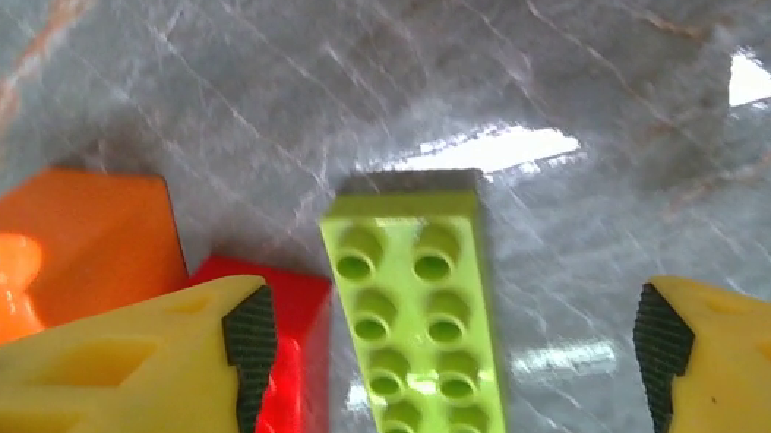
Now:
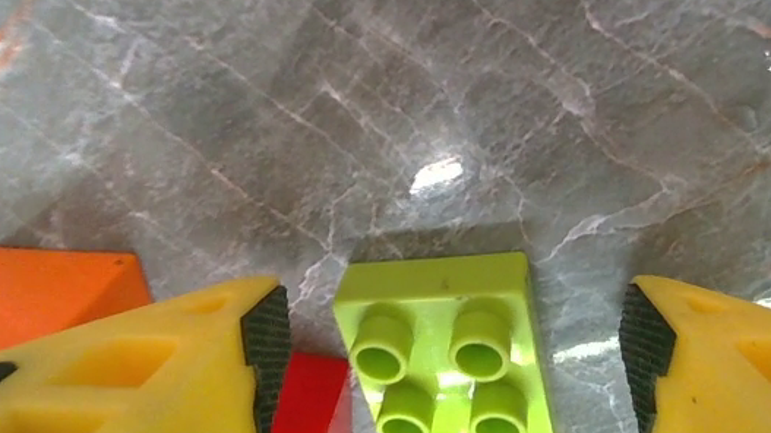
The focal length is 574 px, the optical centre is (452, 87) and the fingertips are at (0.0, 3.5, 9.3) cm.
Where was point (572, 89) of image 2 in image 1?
[516, 61]
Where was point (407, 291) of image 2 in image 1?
[380, 215]
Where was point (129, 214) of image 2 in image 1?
[162, 144]
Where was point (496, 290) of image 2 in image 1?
[451, 218]
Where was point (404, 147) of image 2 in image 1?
[385, 100]
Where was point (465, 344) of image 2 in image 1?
[423, 256]
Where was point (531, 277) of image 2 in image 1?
[480, 212]
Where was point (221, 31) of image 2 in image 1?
out of view
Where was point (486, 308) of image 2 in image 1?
[442, 231]
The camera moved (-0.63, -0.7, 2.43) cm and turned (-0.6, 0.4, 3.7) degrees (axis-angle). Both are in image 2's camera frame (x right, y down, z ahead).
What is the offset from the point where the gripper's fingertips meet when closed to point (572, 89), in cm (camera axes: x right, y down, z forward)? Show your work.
Same point in image 1: (516, 61)
Lens distortion: small
Corrected for the turn = (516, 61) rotated by (0.6, -0.4, -3.7) degrees = (510, 51)
Disparity in x = 510 - 572 = -62 px
Pixels from centre = 510 - 452 = 58 px
Depth = (focal length * move right - pixels from centre * move ahead) / disparity = (574 * (-0.63) - 58 * 2.43) / (-62) = (-361.62 - 140.94) / (-62) = -502.56 / (-62) = 8.1 cm
Right of the camera = (x - centre x) * depth / focal length = (572 - 452) * 8.1 / 574 = 1.7 cm
Down from the camera = (y - centre y) * depth / focal length = (89 - 87) * 8.1 / 574 = 0.0 cm
From the fingertips = (right, down, depth) - fingertips = (1.7, 0.0, 8.1) - (0.0, 3.5, 9.3) = (1.7, -3.5, -1.2) cm
Between the fingers? no
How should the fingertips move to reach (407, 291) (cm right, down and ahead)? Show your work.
Same point in image 1: (380, 215)
Lens distortion: small
Corrected for the turn = (380, 215) rotated by (0.6, -0.4, -3.7) degrees = (384, 213)
Disparity in y = 213 - 291 = -78 px
Pixels from centre = 213 - 87 = 126 px
Depth = (focal length * move down - pixels from centre * move ahead) / disparity = (574 * (-0.7) - 126 * 2.43) / (-78) = (-401.8 - 306.18) / (-78) = -707.98 / (-78) = 9.1 cm
Right of the camera = (x - centre x) * depth / focal length = (407 - 452) * 9.1 / 574 = -0.7 cm
Down from the camera = (y - centre y) * depth / focal length = (291 - 87) * 9.1 / 574 = 3.2 cm
From the fingertips = (right, down, depth) - fingertips = (-0.7, 3.2, 9.1) - (0.0, 3.5, 9.3) = (-0.7, -0.3, -0.2) cm
Between the fingers? yes
